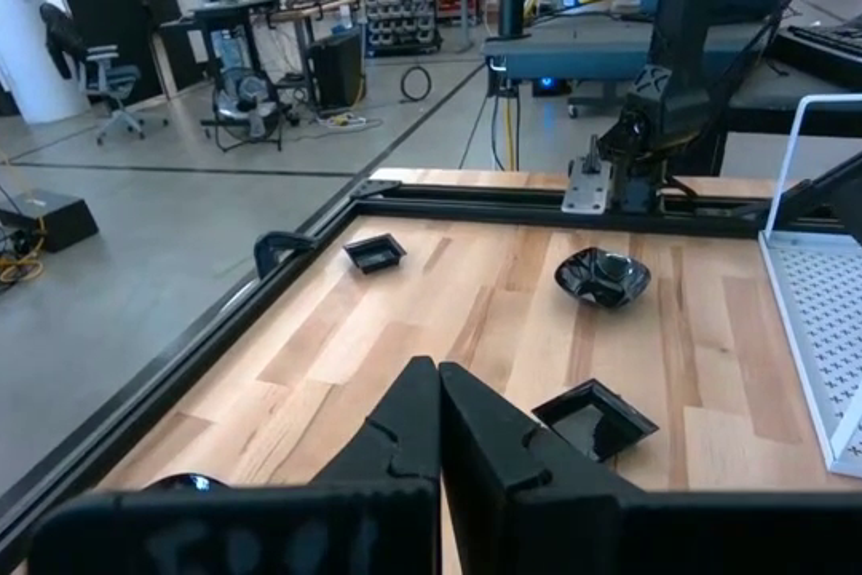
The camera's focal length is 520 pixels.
**Question:** Teleop check — nudging the hand 0.86 m forward, would it still be short of the small black dish seen at (599, 277)?
**Answer:** No

**Question:** Sideways move to line up with the small black dish seen at (599, 277), please.
**Answer:** Maybe 0.186 m to the right.

